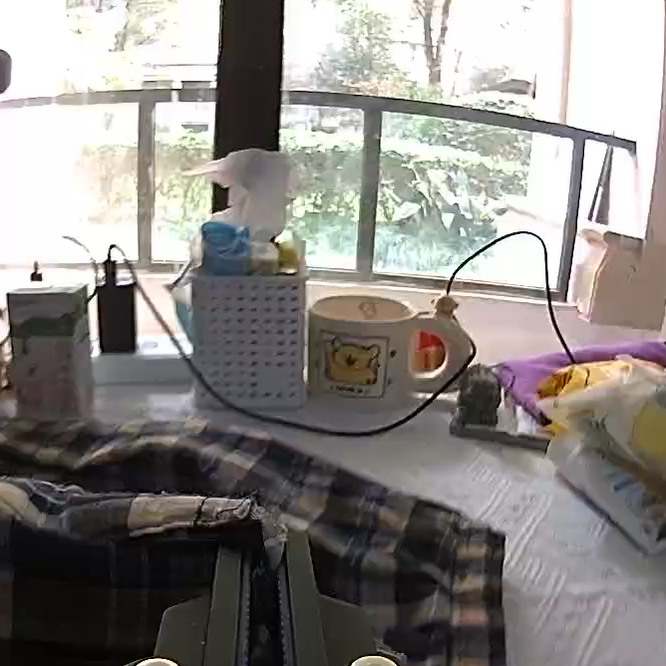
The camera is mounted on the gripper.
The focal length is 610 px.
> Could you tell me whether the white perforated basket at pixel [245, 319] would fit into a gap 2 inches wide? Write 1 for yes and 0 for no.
0
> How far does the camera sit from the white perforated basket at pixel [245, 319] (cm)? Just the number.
49.1
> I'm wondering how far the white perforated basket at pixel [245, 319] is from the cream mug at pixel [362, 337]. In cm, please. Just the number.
9.6
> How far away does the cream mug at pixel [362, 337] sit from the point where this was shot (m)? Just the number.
0.493
